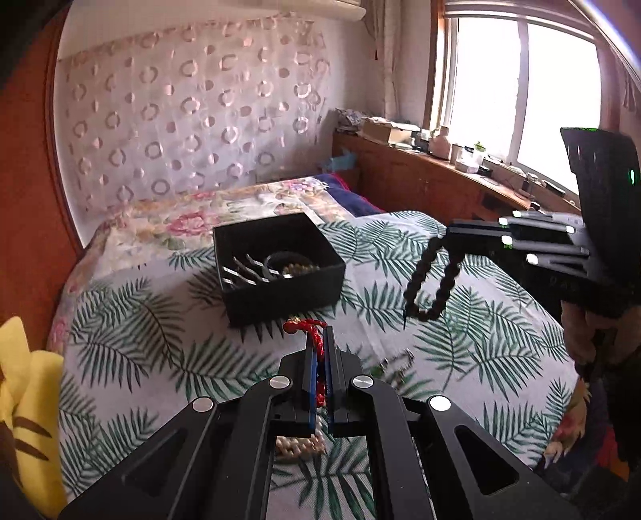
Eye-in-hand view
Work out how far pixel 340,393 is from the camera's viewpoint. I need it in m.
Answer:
Approximately 0.075 meters
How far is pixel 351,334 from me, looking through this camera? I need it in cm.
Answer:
Approximately 24.9 centimeters
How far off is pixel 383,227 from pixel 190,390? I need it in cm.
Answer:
Approximately 39.4 centimeters
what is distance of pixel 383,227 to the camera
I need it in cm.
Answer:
Approximately 43.7 centimeters
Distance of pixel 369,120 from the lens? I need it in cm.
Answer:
Approximately 164.2 centimeters
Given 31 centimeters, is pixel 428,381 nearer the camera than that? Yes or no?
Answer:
Yes
